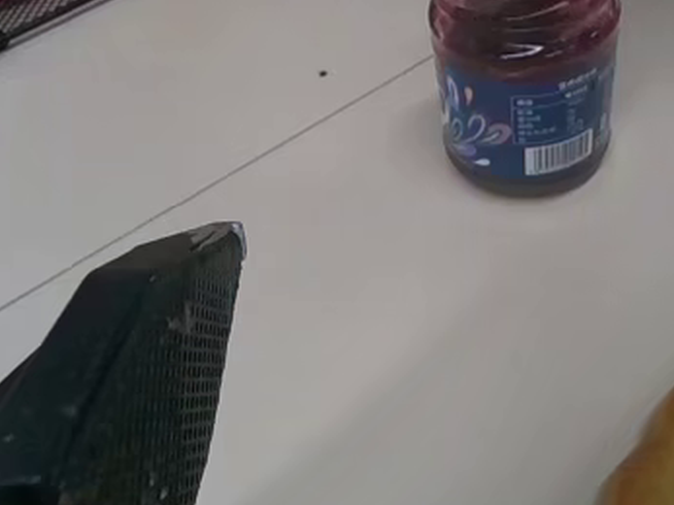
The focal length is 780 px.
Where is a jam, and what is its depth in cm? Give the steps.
Location: (523, 39)
Edges: (434, 50), (614, 50)
Span in pixels = 614 − 434 = 180 px
Real span ≈ 5.4 cm
Depth = focal length × real span / span in pixels = 780 × 5.4 / 180 = 23.4 cm
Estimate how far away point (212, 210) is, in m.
0.270
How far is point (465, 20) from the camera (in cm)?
21.7
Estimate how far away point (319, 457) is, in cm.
20.1
